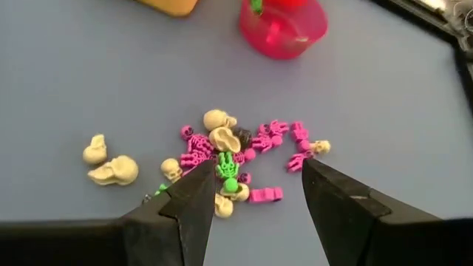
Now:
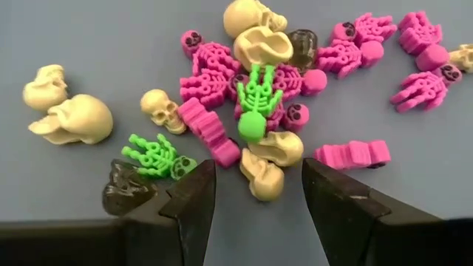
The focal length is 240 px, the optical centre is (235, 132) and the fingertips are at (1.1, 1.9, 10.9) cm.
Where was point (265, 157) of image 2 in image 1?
[225, 196]
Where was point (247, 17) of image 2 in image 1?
[218, 121]
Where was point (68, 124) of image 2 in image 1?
[120, 173]
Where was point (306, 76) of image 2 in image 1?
[245, 153]
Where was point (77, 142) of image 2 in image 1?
[114, 183]
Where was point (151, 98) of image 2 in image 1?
[169, 164]
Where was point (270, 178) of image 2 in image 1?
[227, 206]
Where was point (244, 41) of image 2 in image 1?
[216, 135]
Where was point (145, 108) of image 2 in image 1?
[164, 169]
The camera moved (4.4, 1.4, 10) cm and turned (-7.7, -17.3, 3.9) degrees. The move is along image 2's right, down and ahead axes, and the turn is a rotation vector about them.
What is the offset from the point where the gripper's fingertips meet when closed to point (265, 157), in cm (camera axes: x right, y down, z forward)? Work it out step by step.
In image 1: (225, 196)
Lens distortion: small
Corrected for the turn = (225, 196) rotated by (7.7, 17.3, -3.9) degrees = (302, 162)
Parallax in x = 302 - 265 = 37 px
Pixels from centre = 302 - 235 = 67 px
Depth = (focal length * move right - pixels from centre * move ahead) / parallax = (240 * 4.4 - 67 * 10) / 37 = (1056 - 670) / 37 = 386 / 37 = 10.4 cm
Right of the camera = (x - centre x) * depth / focal length = (265 - 235) * 10.4 / 240 = 1.3 cm
Down from the camera = (y - centre y) * depth / focal length = (157 - 132) * 10.4 / 240 = 1.1 cm
From the fingertips = (right, down, depth) - fingertips = (1.3, 1.1, 10.4) - (1.1, 1.9, 10.9) = (0.2, -0.8, -0.5) cm
Would the fingertips close on that exact spot? yes
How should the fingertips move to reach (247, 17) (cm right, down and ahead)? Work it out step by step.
In image 1: (218, 121)
Lens distortion: small
Corrected for the turn = (218, 121) rotated by (7.7, 17.3, -3.9) degrees = (290, 86)
Parallax in y = 86 - 17 = 69 px
Pixels from centre = 86 - 132 = -46 px
Depth = (focal length * move down - pixels from centre * move ahead) / parallax = (240 * 1.4 - (-46) * 10) / 69 = (336 - (-460)) / 69 = 796 / 69 = 11.5 cm
Right of the camera = (x - centre x) * depth / focal length = (247 - 235) * 11.5 / 240 = 0.6 cm
Down from the camera = (y - centre y) * depth / focal length = (17 - 132) * 11.5 / 240 = -5.5 cm
From the fingertips = (right, down, depth) - fingertips = (0.6, -5.5, 11.5) - (1.1, 1.9, 10.9) = (-0.5, -7.4, 0.6) cm
Would the fingertips close on that exact spot? no
